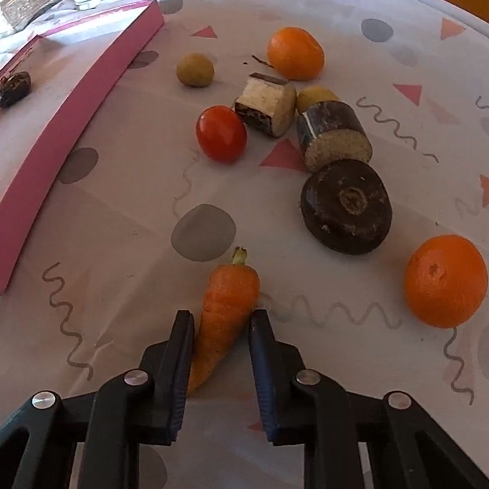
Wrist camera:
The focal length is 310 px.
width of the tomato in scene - 1 in
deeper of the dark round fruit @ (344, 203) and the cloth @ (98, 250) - the cloth
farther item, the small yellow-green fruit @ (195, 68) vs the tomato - the small yellow-green fruit
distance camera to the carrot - 4 in
